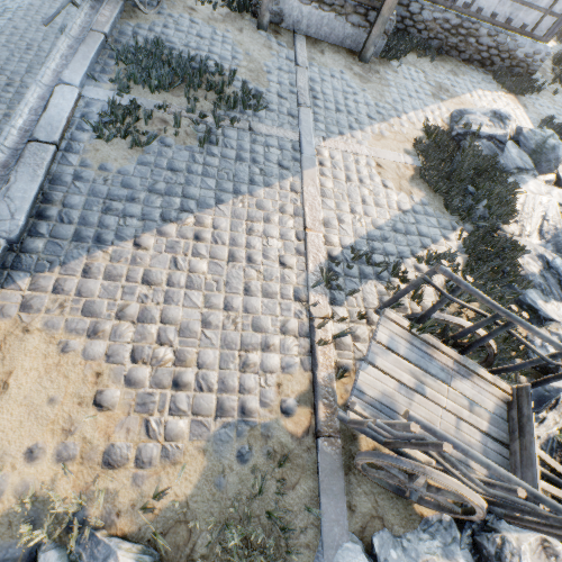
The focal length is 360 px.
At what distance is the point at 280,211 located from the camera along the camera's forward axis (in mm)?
5656

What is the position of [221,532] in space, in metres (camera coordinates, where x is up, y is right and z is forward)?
(-2.38, -0.57, 3.59)

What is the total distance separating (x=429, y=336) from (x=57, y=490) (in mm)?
4019

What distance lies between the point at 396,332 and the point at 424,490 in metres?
1.50

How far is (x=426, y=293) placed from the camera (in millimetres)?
5650

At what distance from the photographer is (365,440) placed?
4358mm

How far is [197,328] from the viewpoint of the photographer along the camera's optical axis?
14.5ft

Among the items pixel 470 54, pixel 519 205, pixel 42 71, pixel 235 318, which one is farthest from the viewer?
pixel 470 54

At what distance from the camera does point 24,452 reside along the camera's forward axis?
3451 millimetres

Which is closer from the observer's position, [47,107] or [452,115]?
[47,107]

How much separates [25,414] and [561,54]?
17.6 m

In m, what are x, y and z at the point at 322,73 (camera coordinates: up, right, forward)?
(4.75, 0.93, 7.92)

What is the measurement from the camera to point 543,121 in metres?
9.39

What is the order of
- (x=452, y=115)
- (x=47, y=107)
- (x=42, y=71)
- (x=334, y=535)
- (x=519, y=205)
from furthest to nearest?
(x=452, y=115), (x=519, y=205), (x=42, y=71), (x=47, y=107), (x=334, y=535)

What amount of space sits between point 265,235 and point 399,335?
239 centimetres

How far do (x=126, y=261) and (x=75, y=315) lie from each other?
87 cm

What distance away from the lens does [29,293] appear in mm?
4098

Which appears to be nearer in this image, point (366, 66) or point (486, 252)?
point (486, 252)

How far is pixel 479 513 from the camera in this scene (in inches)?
133

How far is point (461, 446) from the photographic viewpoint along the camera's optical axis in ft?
8.81

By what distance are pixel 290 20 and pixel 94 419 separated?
925cm

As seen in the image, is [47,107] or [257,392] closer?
[257,392]

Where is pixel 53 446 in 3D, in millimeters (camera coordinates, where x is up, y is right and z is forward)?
(-1573, -2183, 3531)
